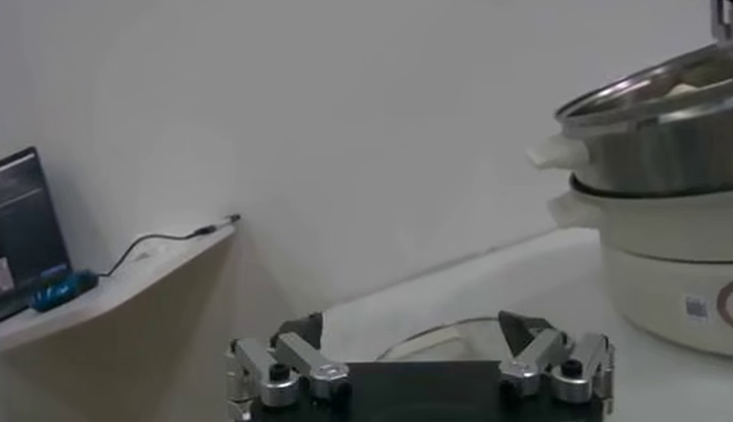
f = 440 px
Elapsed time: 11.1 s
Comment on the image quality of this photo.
The photo is slightly soft and grainy, with dull, muted lighting.
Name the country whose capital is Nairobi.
Nairobi is the capital of Kenya.
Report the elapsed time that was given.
11.1 s
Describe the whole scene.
A two-fingered gripper with a dark body and metal joints points toward a white surface beside a plain pale wall. On the right is a cream electric cooker with a metal steamer stacked on top. On the left, a laptop and a blue object with a black cable sit on a white shelf or ledge.
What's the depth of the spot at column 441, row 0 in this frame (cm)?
69.0
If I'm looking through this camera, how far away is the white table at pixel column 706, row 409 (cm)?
29.7
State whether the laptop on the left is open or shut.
Open
